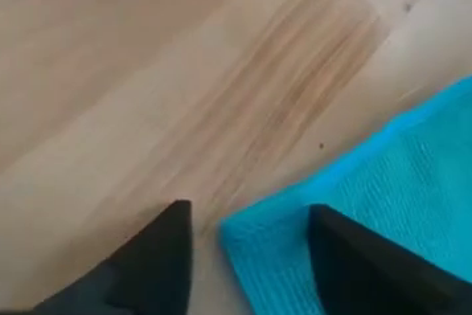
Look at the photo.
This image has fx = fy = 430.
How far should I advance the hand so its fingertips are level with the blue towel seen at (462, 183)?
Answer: 2.9 centimetres.
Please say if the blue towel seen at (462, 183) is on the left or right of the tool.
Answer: Right.
